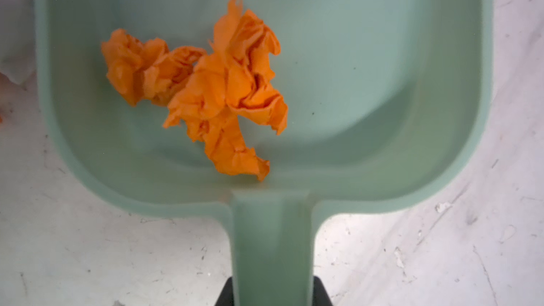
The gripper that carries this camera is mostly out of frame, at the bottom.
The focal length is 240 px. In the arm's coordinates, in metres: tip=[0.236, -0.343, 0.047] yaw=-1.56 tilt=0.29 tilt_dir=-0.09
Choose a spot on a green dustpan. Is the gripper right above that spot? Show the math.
Green dustpan: at (346, 71)
Going straight down, the gripper lands at: (272, 294)
Error right in the image ~ 0.032 m
Error up in the image ~ 0.081 m
Image right, in the arm's axes = (cos(yaw), sin(yaw)) = (cos(-1.56), sin(-1.56)) = (0.011, -1.000)
Image up, in the arm's axes = (-sin(yaw), cos(yaw)) = (1.000, 0.011)
Move = error right * image right + error up * image up = 0.032 * (0.011, -1.000) + 0.081 * (1.000, 0.011) = (0.081, -0.031) m
Target = tip + move = (0.236, -0.343) + (0.081, -0.031) = (0.317, -0.374) m
Distance to move = sqrt(0.081**2 + (-0.031)**2) = 0.087 m
Lined up (within 0.02 m)? 0.087 >= 0.02, so no
